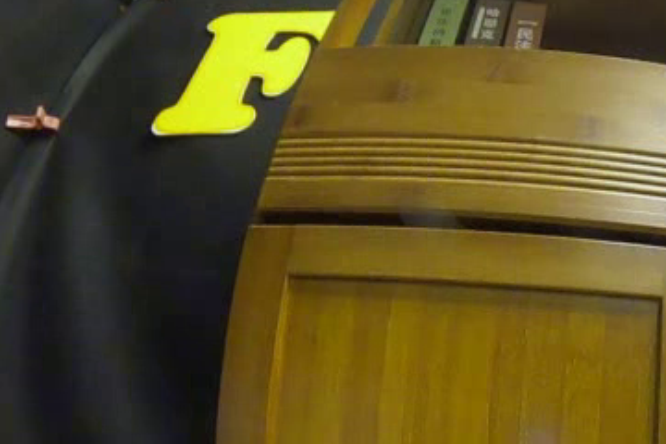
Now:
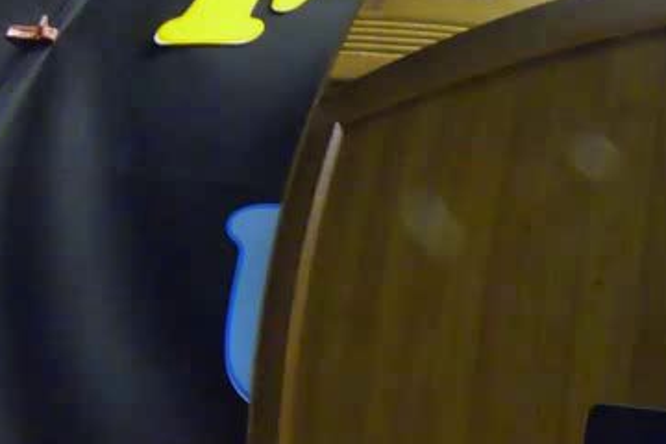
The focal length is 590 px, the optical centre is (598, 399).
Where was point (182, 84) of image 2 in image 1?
[183, 175]
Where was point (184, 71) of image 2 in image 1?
[183, 162]
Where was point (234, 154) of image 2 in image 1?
[237, 246]
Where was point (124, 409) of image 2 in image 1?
out of view
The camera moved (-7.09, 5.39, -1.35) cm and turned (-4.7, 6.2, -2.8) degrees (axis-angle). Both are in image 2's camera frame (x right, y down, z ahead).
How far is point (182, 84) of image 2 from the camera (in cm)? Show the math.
Match in image 1: (183, 175)
Lens distortion: too large to triangulate
Depth by eye ≈ 58.6 cm
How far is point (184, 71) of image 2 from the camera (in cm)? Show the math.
Match in image 1: (183, 162)
Lens distortion: too large to triangulate
Depth by eye ≈ 58.4 cm
